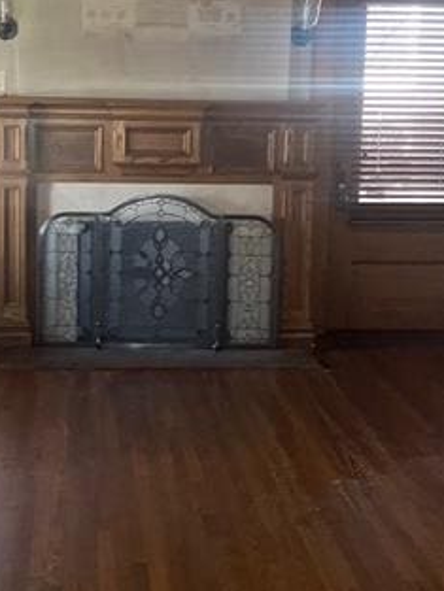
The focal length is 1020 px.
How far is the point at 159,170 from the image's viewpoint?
574cm

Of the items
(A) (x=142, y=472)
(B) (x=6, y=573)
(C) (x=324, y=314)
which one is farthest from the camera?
(C) (x=324, y=314)

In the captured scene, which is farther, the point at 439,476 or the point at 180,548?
the point at 439,476

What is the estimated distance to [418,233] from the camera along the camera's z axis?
6.37m

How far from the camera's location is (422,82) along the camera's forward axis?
20.1 feet

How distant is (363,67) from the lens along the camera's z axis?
6067mm

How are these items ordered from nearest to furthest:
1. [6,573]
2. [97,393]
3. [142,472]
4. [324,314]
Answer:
[6,573] < [142,472] < [97,393] < [324,314]

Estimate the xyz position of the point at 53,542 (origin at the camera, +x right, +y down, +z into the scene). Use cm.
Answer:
(-56, 82, 345)

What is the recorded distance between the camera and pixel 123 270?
224 inches

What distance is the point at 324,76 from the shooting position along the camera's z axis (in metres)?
6.05

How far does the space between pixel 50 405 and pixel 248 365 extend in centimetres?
120

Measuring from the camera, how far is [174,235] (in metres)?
5.69

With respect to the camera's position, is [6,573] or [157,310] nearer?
[6,573]

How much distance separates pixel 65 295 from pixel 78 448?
5.10 ft

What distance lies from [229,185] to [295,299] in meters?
0.76

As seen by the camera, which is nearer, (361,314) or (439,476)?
(439,476)

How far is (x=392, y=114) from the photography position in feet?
20.1

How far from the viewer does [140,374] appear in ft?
17.8

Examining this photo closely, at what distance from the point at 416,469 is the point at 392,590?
107 cm

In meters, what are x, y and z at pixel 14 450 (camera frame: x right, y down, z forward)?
(-0.87, 0.65, 4.29)

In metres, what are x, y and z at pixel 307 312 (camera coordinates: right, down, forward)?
(0.49, 0.09, 5.96)

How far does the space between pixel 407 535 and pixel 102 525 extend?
105 centimetres

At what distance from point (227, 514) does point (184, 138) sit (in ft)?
8.56
